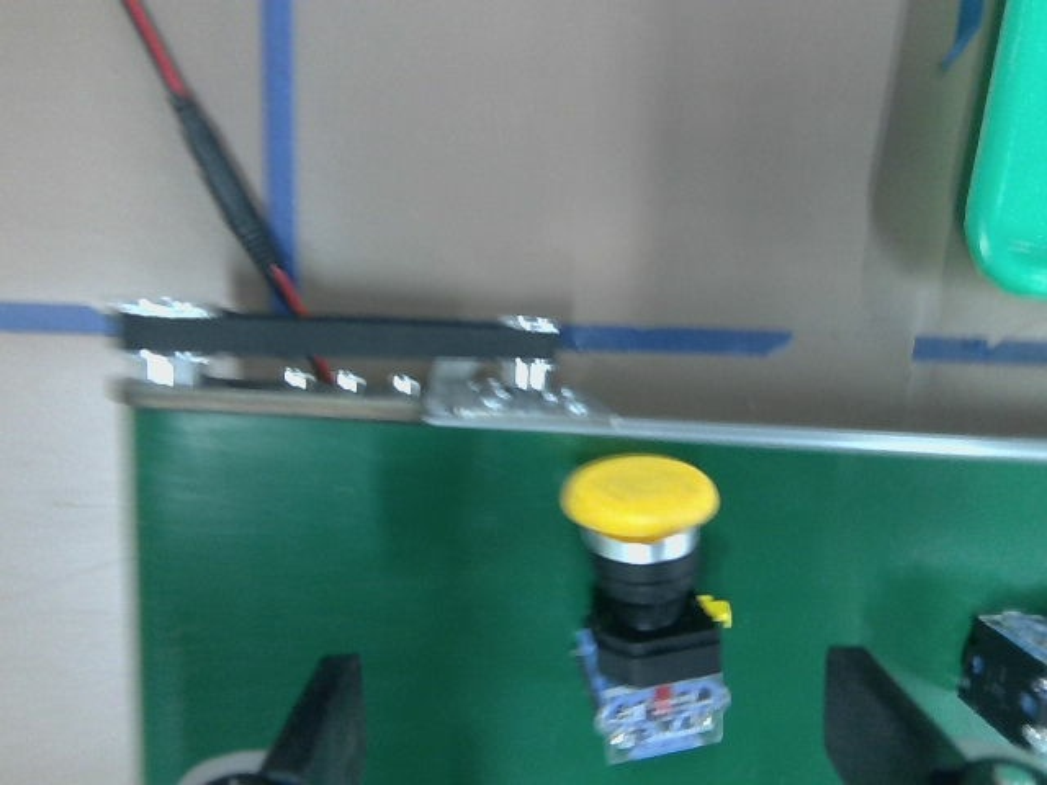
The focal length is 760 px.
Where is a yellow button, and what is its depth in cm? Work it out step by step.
Location: (627, 497)
Endpoints: (561, 498), (718, 498)
Span in pixels = 718 - 561 = 157 px
Physical span ≈ 4.5 cm
Depth = focal length · physical span / span in pixels = 760 · 4.5 / 157 = 21.8 cm
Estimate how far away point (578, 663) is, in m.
0.223
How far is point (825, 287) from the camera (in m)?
0.289
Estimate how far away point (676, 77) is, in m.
0.267
